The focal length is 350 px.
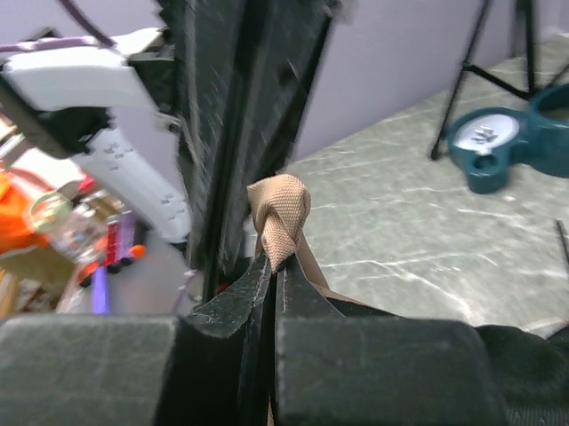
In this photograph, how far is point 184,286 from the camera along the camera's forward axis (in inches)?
27.86

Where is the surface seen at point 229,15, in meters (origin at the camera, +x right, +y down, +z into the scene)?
(-0.024, -0.076, 0.135)

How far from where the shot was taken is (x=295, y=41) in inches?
5.52

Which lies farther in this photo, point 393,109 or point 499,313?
point 393,109

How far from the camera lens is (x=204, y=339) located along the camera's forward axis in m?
0.041

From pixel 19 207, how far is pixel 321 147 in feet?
3.978

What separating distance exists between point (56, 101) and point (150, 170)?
16.3 cm

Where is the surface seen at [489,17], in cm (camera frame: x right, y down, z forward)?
(38.7, -37.9, 67.4)

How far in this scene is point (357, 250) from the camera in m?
0.566

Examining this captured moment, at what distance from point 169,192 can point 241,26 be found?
438mm

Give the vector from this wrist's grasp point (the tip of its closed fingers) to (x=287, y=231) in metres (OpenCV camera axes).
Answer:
(0.004, -0.012, -0.028)

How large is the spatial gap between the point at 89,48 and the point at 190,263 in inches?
11.49

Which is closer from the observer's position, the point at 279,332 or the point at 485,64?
the point at 279,332

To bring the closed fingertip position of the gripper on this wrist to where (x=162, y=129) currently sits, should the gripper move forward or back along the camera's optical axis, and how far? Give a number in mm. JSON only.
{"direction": "forward", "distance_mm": 41}

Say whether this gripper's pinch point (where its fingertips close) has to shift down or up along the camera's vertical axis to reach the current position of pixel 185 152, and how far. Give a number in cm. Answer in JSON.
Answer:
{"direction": "up", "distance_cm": 4.9}

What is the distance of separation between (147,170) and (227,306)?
477mm

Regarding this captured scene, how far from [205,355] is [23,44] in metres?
0.458

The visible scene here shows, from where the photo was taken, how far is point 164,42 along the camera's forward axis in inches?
11.26

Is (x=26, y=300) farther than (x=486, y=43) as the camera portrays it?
Yes

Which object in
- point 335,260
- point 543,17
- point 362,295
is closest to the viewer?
point 362,295

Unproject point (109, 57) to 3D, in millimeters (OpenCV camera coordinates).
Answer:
(-157, -133, 299)

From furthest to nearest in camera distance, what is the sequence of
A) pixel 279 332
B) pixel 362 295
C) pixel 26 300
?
1. pixel 26 300
2. pixel 362 295
3. pixel 279 332

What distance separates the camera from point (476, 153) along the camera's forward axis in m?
0.534

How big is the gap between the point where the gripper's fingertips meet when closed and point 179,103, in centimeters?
9.6

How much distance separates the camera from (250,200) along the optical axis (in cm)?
13.3

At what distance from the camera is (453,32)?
686mm

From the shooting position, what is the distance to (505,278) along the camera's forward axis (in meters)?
0.430
